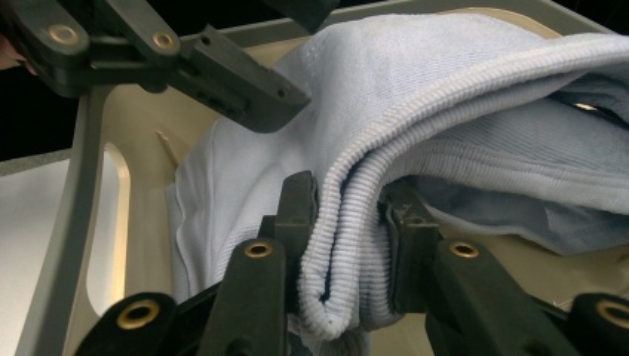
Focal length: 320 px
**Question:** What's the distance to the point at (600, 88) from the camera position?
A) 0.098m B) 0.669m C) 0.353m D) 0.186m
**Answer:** A

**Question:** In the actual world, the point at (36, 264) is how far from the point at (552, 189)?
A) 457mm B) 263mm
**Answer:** B

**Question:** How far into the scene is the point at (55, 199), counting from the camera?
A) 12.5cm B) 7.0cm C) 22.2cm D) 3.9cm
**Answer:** C

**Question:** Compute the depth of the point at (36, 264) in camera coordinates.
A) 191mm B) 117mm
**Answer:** A

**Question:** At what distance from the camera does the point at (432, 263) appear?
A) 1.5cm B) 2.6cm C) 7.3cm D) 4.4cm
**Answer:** C

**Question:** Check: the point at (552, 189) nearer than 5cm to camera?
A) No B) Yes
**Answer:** A

